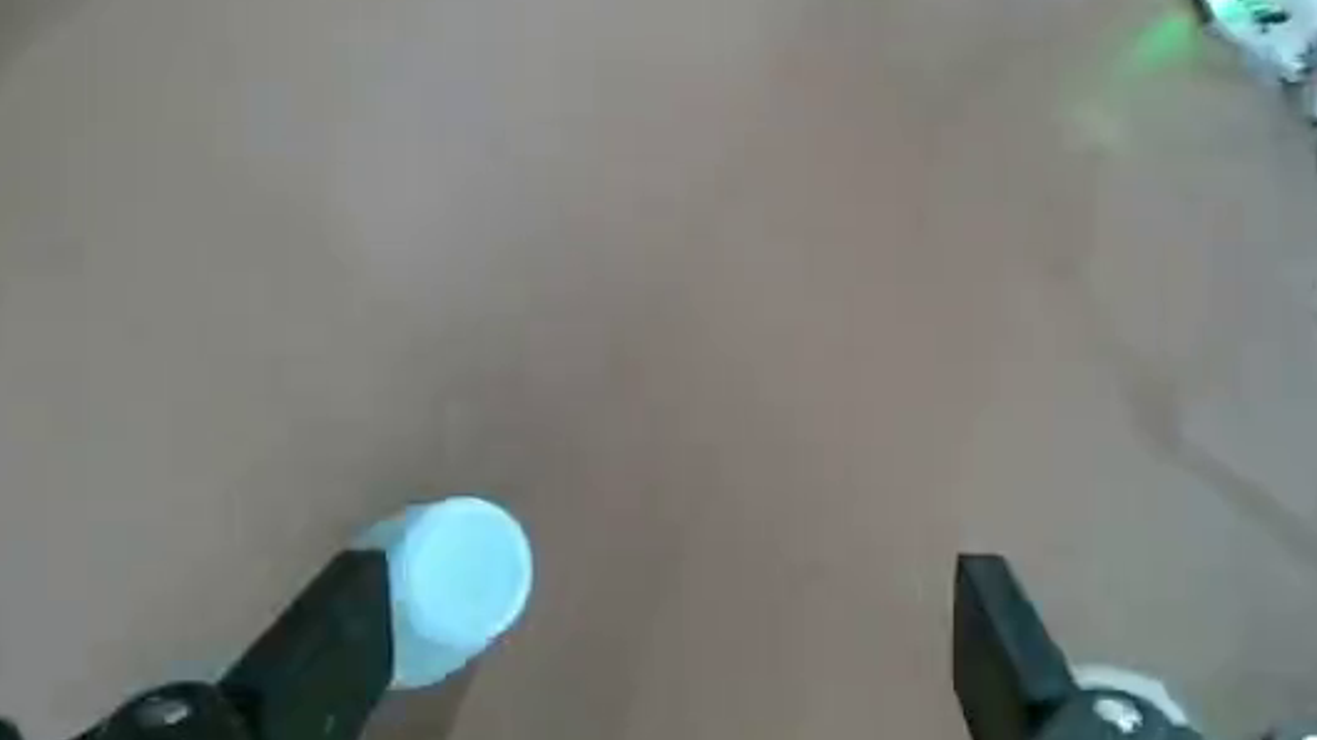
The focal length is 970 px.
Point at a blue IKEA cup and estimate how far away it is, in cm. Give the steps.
Position in the image: (436, 586)
Edge pixels: (438, 501), (470, 660)
Apparent size = √((470 − 438)² + (660 − 501)²) = 162 px
True size ≈ 6.3 cm
Distance from the camera = focal length × true size / apparent size = 970 × 6.3 / 162 = 37.7 cm
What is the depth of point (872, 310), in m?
0.669
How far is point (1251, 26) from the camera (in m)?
1.130
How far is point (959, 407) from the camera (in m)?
0.672
